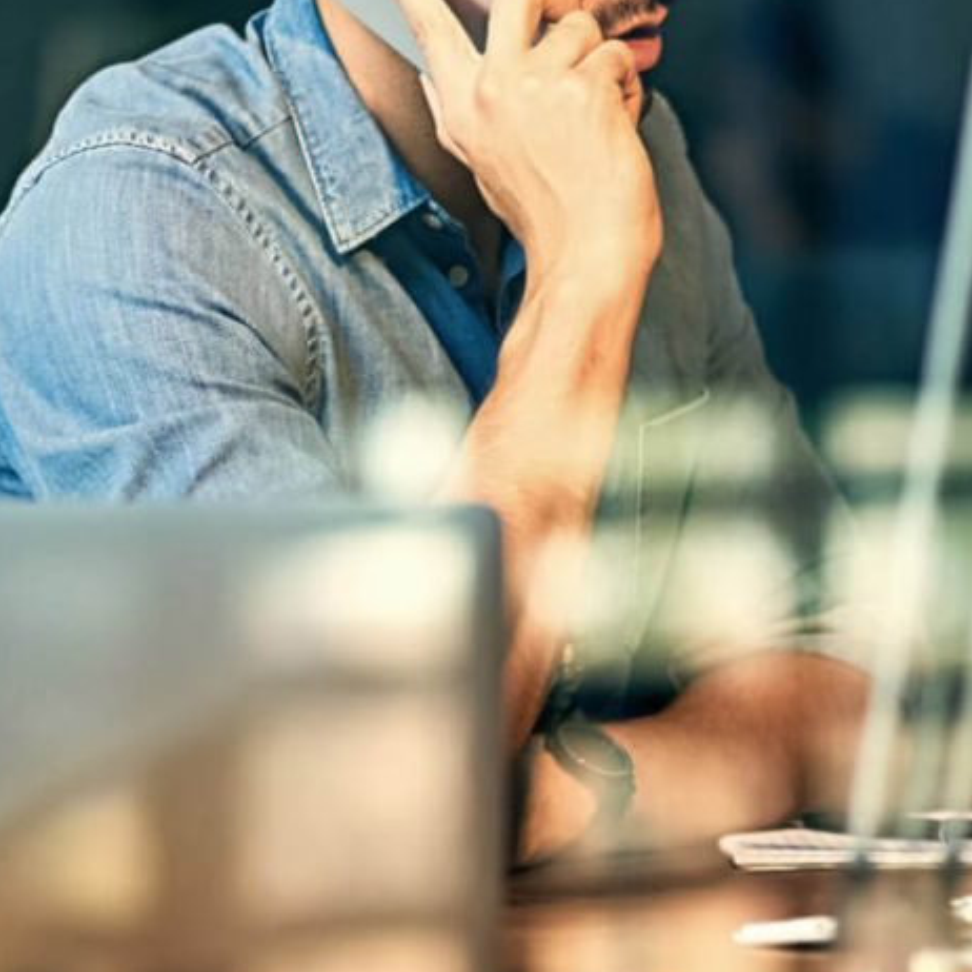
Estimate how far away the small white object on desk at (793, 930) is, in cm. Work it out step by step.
Endpoints: (735, 934), (838, 931)
Physical span ≈ 4.6 cm
Span in pixels = √((838 - 735)² + (934 - 931)²) = 103 px
Focal length ≈ 6400 px
Depth = focal length · physical span / span in pixels = 6400 · 4.6 / 103 = 285.8 cm
